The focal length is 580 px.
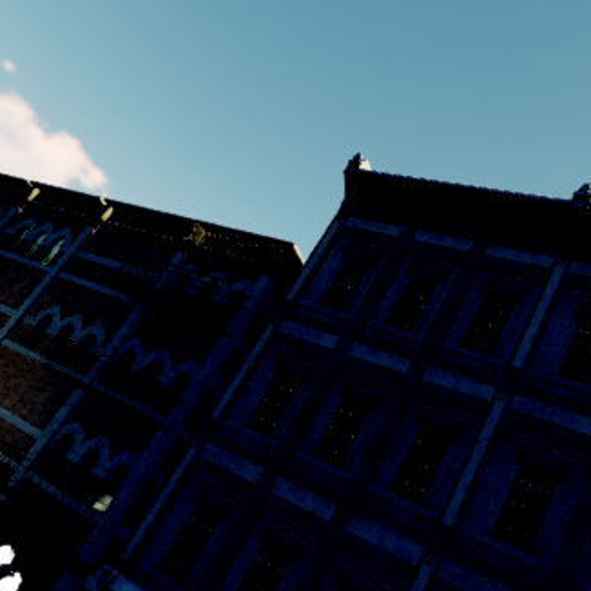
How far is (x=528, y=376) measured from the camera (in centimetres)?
984

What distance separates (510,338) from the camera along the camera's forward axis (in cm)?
1043

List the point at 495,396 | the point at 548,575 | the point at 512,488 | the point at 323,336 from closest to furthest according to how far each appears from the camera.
the point at 548,575, the point at 512,488, the point at 495,396, the point at 323,336

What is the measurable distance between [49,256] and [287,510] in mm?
12869

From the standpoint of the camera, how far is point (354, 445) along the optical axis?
1022 centimetres

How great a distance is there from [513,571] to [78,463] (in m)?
9.84

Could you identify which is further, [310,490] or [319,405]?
[319,405]

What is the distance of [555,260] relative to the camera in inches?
428

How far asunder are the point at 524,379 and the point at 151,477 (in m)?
8.29

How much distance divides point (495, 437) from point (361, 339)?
10.7 ft

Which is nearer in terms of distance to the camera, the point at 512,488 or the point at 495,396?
the point at 512,488

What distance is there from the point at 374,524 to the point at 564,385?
3.97 metres

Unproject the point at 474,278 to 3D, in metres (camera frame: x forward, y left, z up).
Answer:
(11.42, -3.58, 0.28)

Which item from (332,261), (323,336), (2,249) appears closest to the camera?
(323,336)

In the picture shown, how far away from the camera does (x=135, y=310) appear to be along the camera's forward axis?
15.6 meters

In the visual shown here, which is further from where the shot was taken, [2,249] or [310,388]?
[2,249]

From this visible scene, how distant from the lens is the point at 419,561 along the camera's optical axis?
334 inches

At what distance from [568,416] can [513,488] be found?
1.50 meters

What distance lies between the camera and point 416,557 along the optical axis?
8.60 metres

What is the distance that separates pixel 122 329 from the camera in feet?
50.4

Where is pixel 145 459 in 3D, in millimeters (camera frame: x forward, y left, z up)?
(12612, 3244, -3665)

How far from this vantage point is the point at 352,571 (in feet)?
29.1

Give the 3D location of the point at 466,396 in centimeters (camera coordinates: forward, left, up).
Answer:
(985, -301, -181)
